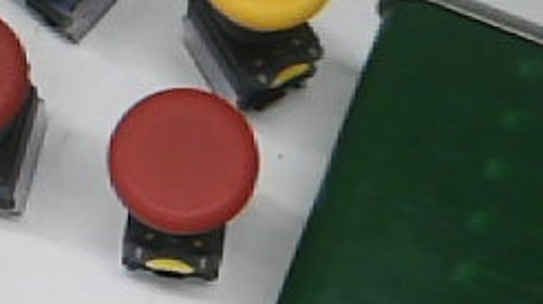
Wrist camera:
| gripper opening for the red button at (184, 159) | 37 mm |
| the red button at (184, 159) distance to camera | 270 mm |
